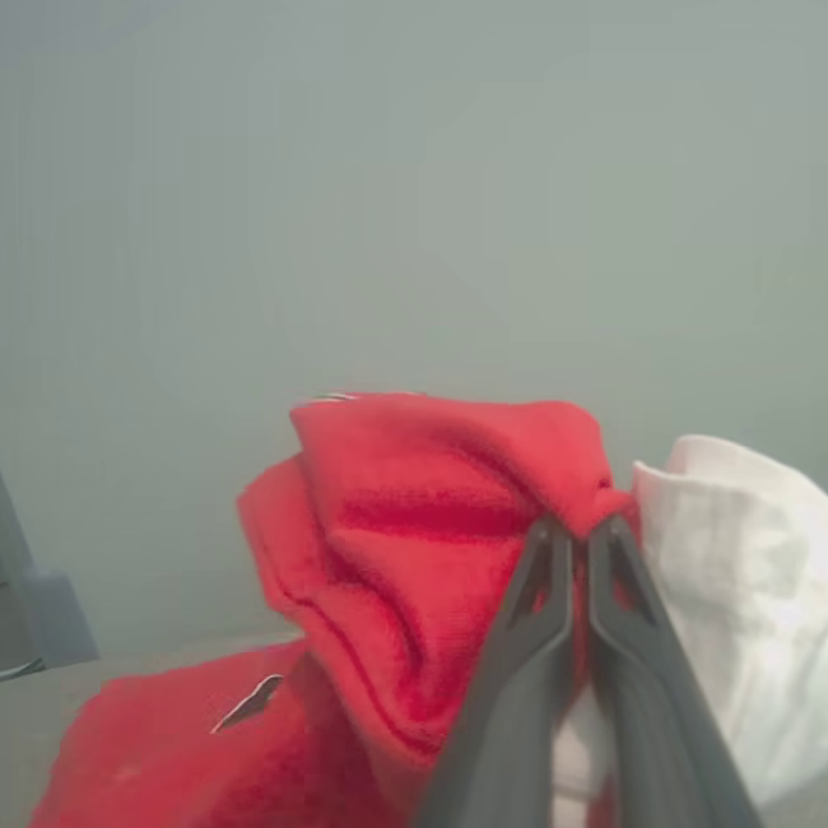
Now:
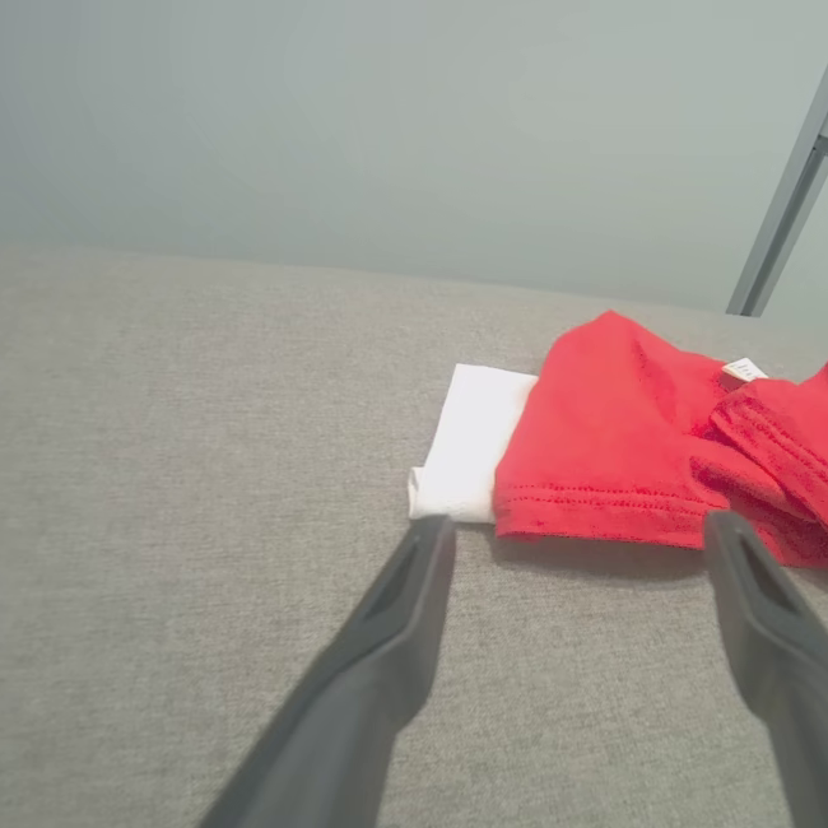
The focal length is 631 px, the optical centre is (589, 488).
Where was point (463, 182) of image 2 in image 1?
[616, 441]
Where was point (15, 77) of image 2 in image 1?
[207, 427]
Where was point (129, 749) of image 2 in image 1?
out of view
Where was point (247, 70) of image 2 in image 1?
[417, 386]
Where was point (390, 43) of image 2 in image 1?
[547, 338]
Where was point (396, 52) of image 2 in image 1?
[553, 345]
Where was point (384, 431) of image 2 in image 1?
out of view
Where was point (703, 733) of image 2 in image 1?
out of view
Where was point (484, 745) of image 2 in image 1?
out of view
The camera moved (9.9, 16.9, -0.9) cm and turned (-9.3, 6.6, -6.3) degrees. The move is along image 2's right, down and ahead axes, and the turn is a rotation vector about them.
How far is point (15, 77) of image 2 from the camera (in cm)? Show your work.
Match in image 1: (207, 427)
Lens distortion: too large to triangulate
Estimated depth: about 49.8 cm
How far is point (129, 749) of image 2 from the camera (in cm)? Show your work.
Match in image 1: out of view, so can't triangulate
Estimated depth: about 15.3 cm
